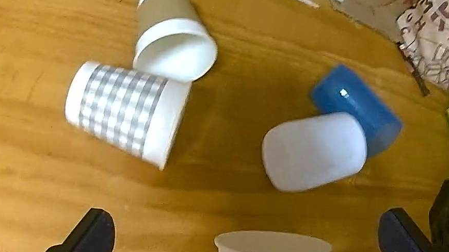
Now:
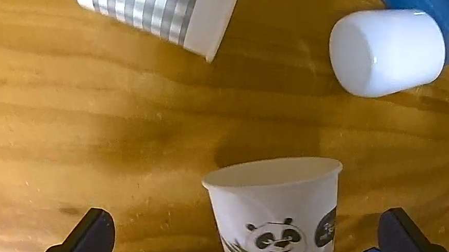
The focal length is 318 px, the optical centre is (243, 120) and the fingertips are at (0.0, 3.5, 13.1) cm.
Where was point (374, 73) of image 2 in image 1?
[302, 171]
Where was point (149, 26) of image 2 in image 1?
[118, 143]
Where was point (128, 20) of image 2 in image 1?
[103, 138]
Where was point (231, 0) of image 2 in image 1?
[175, 124]
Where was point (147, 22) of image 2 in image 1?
[116, 140]
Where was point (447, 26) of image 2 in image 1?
[373, 123]
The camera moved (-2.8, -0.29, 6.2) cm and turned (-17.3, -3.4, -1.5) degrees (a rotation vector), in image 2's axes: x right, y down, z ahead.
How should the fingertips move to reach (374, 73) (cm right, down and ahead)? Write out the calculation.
In image 1: (302, 171)
Lens distortion: too large to triangulate
Depth ≈ 19.8 cm
Right of the camera ≈ 8.8 cm
Down from the camera ≈ -3.2 cm
Offset = (right, down, depth) - fingertips = (8.8, -3.2, 19.8) - (0.0, 3.5, 13.1) = (8.8, -6.7, 6.7) cm
Between the fingers? no
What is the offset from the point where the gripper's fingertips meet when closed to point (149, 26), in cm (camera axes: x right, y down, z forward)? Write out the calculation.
In image 1: (118, 143)
Lens distortion: too large to triangulate
Depth ≈ 15.3 cm
Right of the camera ≈ -4.8 cm
Down from the camera ≈ -4.8 cm
Offset = (right, down, depth) - fingertips = (-4.8, -4.8, 15.3) - (0.0, 3.5, 13.1) = (-4.8, -8.3, 2.2) cm
Between the fingers? no
